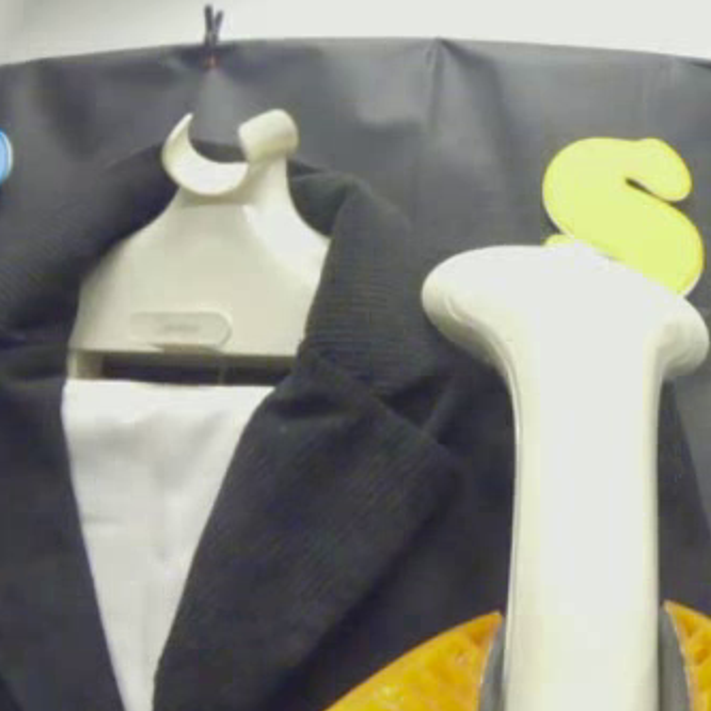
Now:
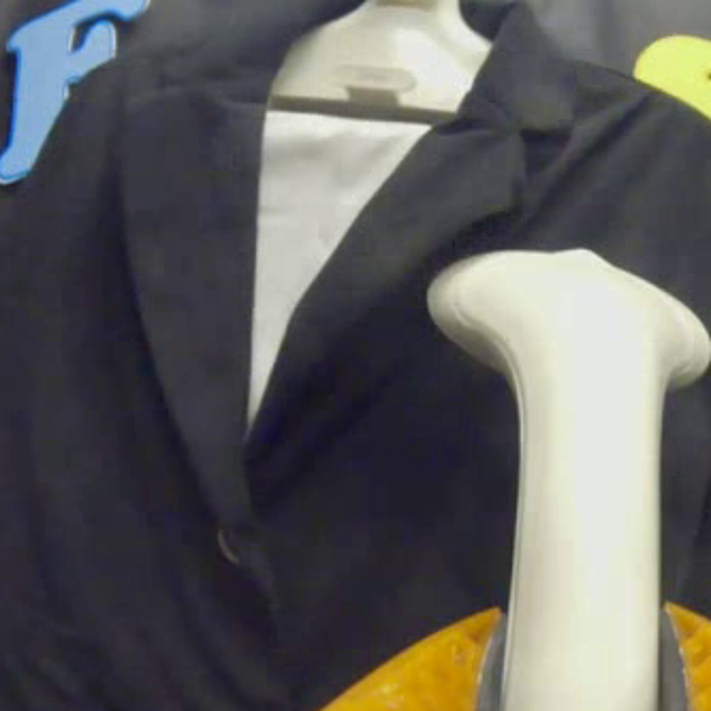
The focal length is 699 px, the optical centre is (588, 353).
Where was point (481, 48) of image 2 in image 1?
[317, 251]
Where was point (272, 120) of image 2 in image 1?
[72, 399]
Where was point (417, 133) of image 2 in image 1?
[248, 405]
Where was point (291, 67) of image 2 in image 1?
[89, 315]
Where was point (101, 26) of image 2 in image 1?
out of view
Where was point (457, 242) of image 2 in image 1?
[316, 563]
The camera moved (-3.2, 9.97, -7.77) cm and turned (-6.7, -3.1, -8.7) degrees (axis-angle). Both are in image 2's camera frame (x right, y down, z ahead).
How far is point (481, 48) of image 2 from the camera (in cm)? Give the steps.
Same point in image 1: (317, 251)
Lens distortion: too large to triangulate
Depth by eye ≈ 36.8 cm
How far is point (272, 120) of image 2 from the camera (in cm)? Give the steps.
Same point in image 1: (72, 399)
Lens distortion: too large to triangulate
Depth by eye ≈ 31.8 cm
